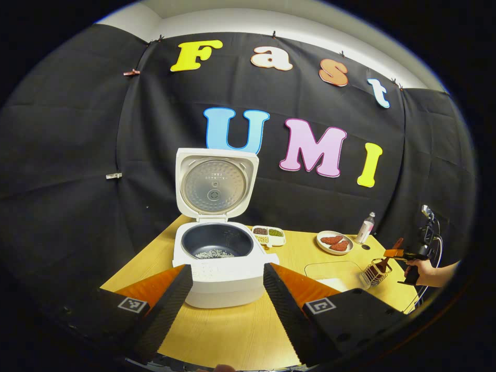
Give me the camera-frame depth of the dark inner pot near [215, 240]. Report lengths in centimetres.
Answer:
55.3 centimetres
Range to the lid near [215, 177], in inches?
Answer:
18.6 inches
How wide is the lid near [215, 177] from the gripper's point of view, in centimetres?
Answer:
22.9 centimetres
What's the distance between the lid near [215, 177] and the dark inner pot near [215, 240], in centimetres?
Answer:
24.9 centimetres
